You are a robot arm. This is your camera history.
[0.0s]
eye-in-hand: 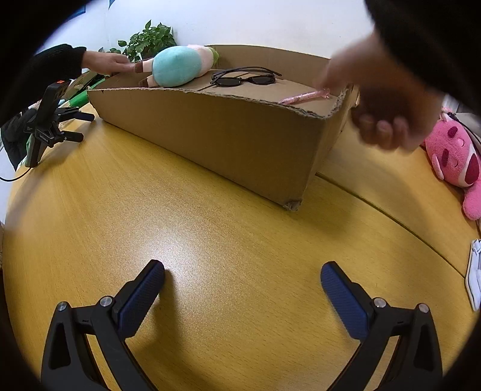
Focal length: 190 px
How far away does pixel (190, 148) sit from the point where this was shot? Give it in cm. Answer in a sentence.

From where the picture was taken, pixel (190, 148) is about 15.3 cm away.

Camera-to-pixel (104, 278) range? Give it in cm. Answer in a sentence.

Pixel (104, 278) has a depth from the camera of 10.4 cm.

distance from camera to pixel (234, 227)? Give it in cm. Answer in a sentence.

Seen from the camera, pixel (234, 227) lies at a depth of 13.1 cm.

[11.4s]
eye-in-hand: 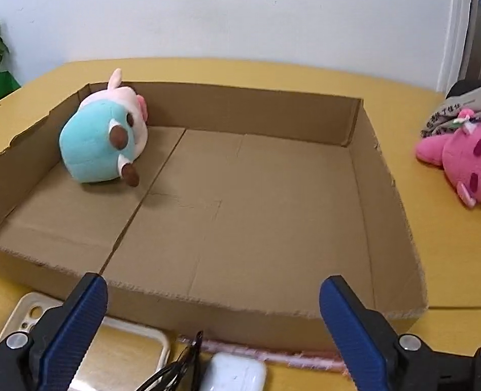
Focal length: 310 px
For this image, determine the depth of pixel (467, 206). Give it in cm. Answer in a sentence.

The estimated depth of pixel (467, 206) from the camera is 38.1 cm.

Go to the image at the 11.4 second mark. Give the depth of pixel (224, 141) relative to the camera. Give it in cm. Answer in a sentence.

From where the picture was taken, pixel (224, 141) is about 47.1 cm away.

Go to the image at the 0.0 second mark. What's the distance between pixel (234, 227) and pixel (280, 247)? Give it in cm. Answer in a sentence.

The actual distance between pixel (234, 227) and pixel (280, 247) is close to 3.6 cm.

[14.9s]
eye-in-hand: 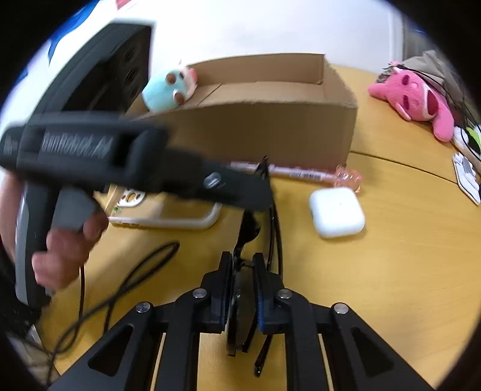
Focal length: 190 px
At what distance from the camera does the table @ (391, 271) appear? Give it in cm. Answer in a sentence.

The distance between the lens and the table @ (391, 271) is 10.7 cm.

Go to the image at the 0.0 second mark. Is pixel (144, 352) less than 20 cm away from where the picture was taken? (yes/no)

Yes.

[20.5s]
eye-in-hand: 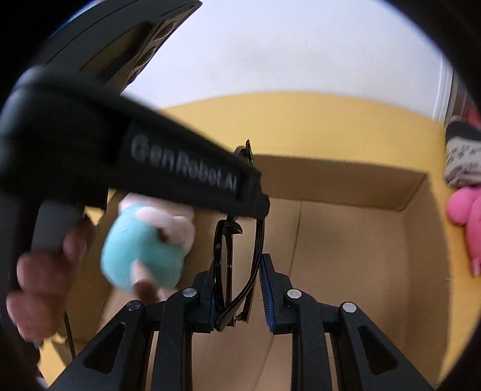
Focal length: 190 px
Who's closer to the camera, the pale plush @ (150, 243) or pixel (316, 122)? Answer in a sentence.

Of the pale plush @ (150, 243) and pixel (316, 122), the shallower in depth is the pale plush @ (150, 243).

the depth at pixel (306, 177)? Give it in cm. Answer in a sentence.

The picture puts pixel (306, 177) at a depth of 22.1 cm.

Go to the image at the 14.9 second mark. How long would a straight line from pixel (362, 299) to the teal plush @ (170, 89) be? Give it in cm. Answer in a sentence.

The direct distance between pixel (362, 299) and the teal plush @ (170, 89) works out to 42.5 cm.

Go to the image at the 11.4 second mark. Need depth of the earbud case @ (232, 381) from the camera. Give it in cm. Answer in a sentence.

Seen from the camera, the earbud case @ (232, 381) lies at a depth of 19.0 cm.

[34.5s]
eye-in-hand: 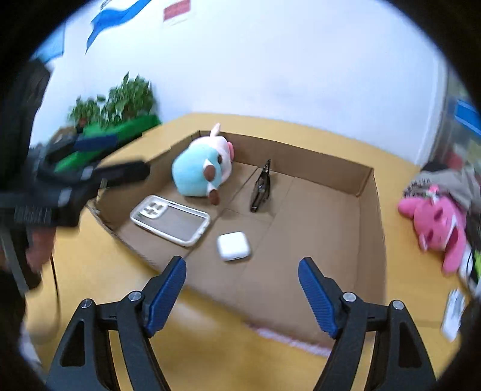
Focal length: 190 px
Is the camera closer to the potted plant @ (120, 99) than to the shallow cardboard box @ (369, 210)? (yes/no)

No.

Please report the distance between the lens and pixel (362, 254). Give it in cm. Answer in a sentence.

The picture puts pixel (362, 254) at a depth of 24.7 cm.

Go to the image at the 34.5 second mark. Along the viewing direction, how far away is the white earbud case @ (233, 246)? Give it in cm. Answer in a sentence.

The distance from the camera to the white earbud case @ (233, 246) is 26.5 cm.

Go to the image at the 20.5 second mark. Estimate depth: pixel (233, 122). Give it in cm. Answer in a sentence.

As far as I can tell, pixel (233, 122) is 47.7 cm from the camera.

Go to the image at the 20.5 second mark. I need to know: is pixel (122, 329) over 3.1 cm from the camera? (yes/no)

Yes.

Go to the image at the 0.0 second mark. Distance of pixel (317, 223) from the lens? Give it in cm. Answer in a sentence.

Pixel (317, 223) sits 13.3 cm from the camera.

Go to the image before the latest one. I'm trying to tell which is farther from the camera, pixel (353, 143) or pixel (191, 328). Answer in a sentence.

Comparing how far pixel (353, 143) and pixel (191, 328) are from the camera, the farther is pixel (353, 143).

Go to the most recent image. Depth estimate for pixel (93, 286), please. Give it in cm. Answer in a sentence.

Pixel (93, 286) appears at a camera distance of 21.7 cm.

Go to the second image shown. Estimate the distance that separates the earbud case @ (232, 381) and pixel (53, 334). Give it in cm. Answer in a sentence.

The distance from the earbud case @ (232, 381) to pixel (53, 334) is 15.8 cm.

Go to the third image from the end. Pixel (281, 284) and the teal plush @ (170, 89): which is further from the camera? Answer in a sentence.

Of pixel (281, 284) and the teal plush @ (170, 89), the one sitting further away is the teal plush @ (170, 89).

